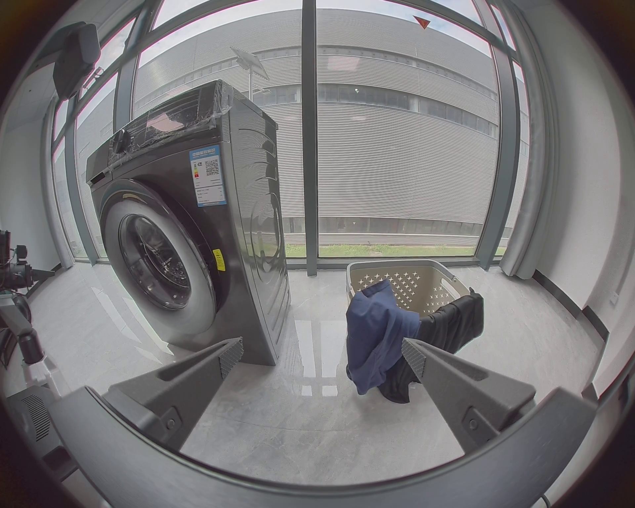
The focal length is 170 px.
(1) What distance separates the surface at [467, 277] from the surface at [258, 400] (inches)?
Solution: Straight line: 58.8 inches.
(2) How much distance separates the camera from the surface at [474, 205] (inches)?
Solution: 41.1 inches from the camera.
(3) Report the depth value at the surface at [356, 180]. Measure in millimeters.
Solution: I'd estimate 1010 millimeters.
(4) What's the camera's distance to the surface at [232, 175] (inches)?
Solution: It's 11.4 inches away.
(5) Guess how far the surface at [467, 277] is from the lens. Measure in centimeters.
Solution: 104.7 centimeters or so.
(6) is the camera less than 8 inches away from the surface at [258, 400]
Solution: no
